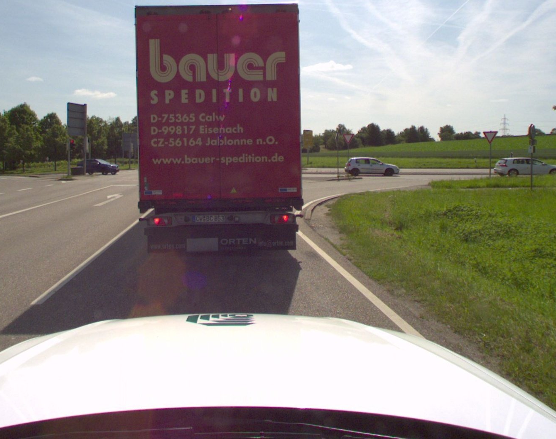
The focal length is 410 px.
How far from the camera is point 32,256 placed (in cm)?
616

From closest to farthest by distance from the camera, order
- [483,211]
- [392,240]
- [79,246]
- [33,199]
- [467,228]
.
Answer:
[79,246] → [392,240] → [467,228] → [483,211] → [33,199]

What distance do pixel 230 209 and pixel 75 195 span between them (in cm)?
1064

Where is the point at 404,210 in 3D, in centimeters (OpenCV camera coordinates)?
(364, -34, 1314)

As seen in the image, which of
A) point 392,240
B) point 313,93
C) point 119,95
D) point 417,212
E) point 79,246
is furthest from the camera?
point 417,212

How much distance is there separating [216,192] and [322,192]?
1312 cm

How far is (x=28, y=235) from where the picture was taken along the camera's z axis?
7.82m

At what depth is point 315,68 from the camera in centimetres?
624

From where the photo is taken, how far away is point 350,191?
20.7 m

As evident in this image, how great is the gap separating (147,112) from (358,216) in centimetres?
719

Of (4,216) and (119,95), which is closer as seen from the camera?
(119,95)

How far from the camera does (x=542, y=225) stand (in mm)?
9571

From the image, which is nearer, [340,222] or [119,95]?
[119,95]

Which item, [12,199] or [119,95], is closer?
[119,95]

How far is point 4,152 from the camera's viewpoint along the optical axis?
212 ft

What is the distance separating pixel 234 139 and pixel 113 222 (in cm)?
482

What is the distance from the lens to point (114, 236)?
26.2ft

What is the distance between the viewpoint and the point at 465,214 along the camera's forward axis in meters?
11.4

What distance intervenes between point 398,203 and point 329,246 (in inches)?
319

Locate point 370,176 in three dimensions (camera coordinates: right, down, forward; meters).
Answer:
(6.86, -3.48, 33.31)

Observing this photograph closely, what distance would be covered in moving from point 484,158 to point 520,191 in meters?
45.3

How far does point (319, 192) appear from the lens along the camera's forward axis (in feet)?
62.2

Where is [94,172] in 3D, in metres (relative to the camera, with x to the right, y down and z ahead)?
(-17.48, -4.25, 36.20)
